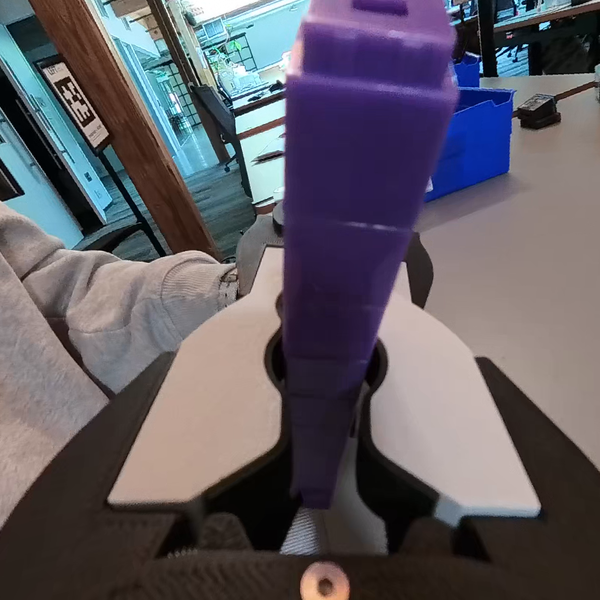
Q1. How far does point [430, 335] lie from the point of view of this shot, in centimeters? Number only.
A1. 10.1

